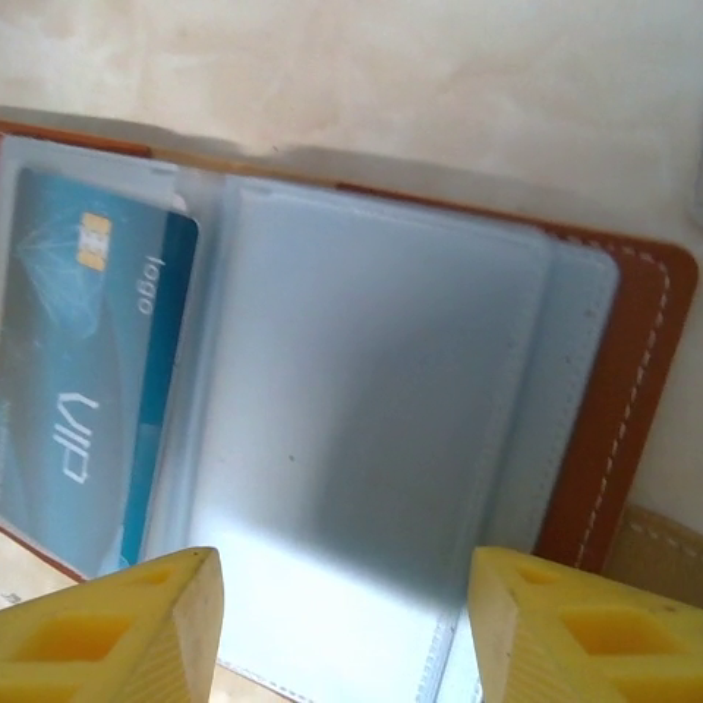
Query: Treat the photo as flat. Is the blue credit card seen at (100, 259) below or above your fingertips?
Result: above
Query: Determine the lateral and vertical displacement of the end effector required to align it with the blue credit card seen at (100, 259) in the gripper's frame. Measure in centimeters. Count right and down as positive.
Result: [-5.1, -3.9]
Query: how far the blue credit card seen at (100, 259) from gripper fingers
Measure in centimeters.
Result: 8.0
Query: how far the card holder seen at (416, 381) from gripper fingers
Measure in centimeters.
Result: 3.3
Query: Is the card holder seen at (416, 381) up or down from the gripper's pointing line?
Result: up
